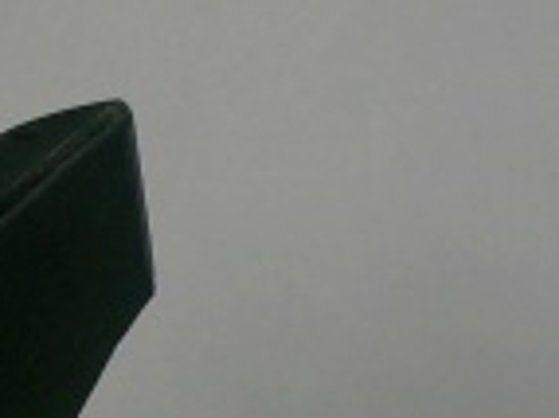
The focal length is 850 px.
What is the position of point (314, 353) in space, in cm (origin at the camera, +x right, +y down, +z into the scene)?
(0.8, 2.8, 17.4)

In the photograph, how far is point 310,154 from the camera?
0.215m

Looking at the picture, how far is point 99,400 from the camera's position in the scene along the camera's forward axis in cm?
17.9

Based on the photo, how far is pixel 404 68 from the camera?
0.758 ft

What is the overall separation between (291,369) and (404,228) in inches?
1.57

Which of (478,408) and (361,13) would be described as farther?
(361,13)

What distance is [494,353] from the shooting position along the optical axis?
163 mm

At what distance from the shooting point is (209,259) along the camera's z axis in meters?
0.198

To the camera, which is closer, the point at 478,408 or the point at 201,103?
the point at 478,408

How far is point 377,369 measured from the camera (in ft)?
0.551

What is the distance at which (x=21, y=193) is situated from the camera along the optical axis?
0.252ft

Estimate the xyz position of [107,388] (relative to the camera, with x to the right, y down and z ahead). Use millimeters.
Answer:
(-31, 34, 180)

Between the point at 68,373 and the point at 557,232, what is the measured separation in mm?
123

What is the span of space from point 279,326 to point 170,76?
97mm

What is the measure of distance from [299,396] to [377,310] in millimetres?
23

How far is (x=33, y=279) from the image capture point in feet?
0.255

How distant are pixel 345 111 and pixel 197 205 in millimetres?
45

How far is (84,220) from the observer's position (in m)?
0.084

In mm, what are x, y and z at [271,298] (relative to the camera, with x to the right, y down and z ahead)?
(-1, 18, 186)

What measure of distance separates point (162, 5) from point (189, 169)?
81 millimetres
